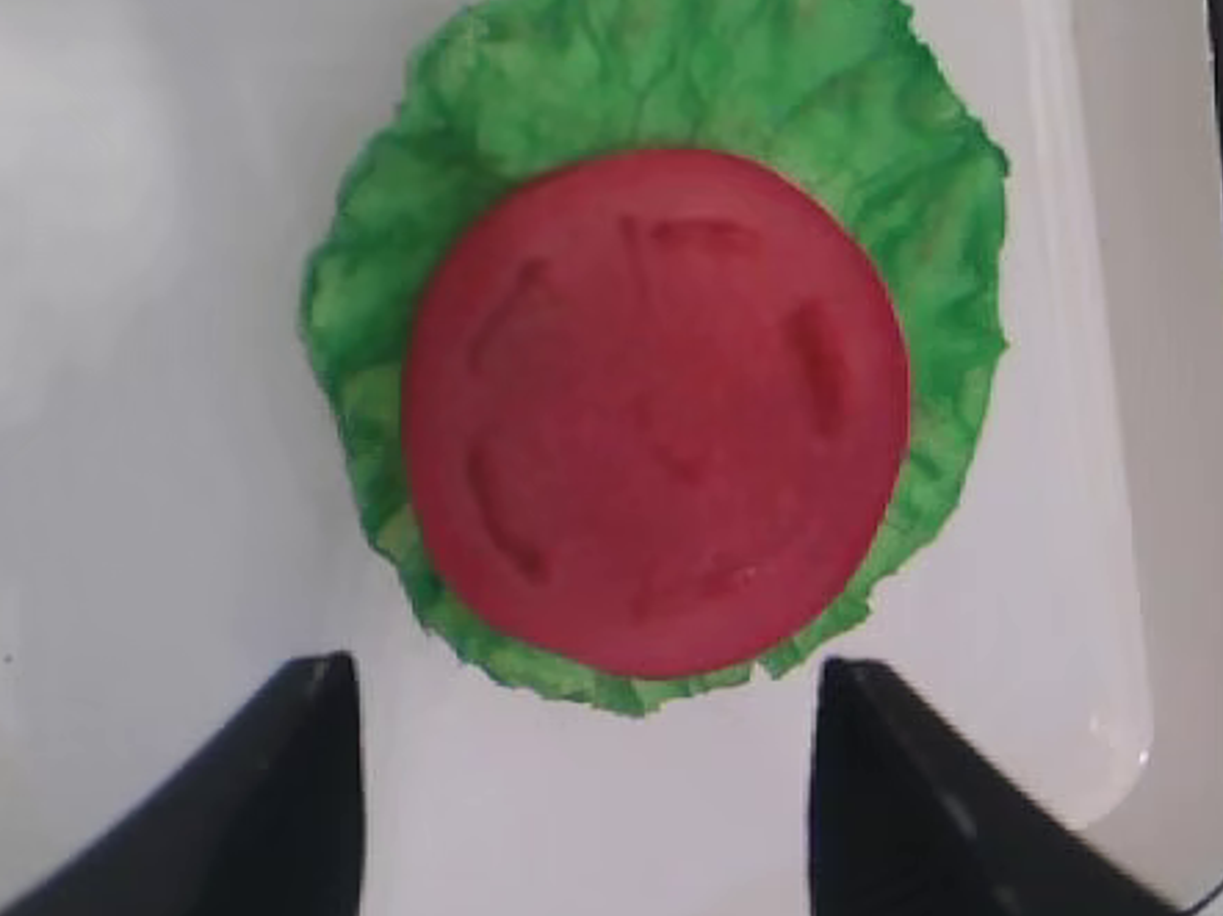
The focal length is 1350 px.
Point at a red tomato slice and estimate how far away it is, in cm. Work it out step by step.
Location: (654, 430)
Edge pixels: (657, 150), (657, 676)
Size in pixels = 676 - 150 = 526 px
Real size ≈ 7.9 cm
Distance = focal length * real size / size in pixels = 1350 * 7.9 / 526 = 20.3 cm
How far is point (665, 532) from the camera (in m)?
0.20
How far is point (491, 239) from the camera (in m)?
0.19
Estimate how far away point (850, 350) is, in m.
0.21
